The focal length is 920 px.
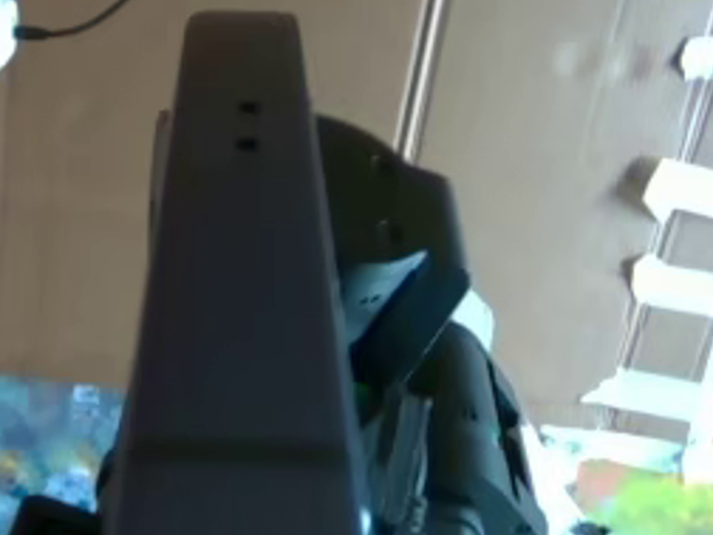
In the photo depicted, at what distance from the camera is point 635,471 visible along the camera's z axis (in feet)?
3.989

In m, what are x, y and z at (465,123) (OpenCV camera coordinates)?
(0.110, -0.153, 1.025)

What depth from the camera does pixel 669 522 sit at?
124.9 centimetres

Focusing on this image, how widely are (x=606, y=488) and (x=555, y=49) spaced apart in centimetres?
54.5

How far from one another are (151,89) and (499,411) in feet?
2.306

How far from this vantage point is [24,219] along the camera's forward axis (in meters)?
0.963

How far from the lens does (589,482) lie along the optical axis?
1201 mm

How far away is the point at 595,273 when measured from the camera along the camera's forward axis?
3.667ft

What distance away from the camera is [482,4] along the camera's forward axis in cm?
98.9

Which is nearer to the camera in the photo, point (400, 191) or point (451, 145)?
point (400, 191)

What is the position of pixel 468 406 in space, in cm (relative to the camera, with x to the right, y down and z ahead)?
(3.5, 4.6, 31.7)

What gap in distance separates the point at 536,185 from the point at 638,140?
0.384 ft

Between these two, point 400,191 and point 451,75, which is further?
point 451,75

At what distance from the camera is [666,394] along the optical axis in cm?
119.0

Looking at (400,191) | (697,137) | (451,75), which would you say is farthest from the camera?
(697,137)

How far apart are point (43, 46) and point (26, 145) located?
0.106 m

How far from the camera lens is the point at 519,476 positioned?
328 mm

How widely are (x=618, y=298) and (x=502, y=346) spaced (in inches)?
5.55

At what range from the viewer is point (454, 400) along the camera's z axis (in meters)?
0.315

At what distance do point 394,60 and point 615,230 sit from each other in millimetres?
323

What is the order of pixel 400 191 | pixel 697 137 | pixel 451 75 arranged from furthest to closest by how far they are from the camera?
1. pixel 697 137
2. pixel 451 75
3. pixel 400 191

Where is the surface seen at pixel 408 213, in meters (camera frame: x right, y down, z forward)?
(0.013, -0.014, 0.258)

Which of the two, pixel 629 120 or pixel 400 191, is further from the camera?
pixel 629 120
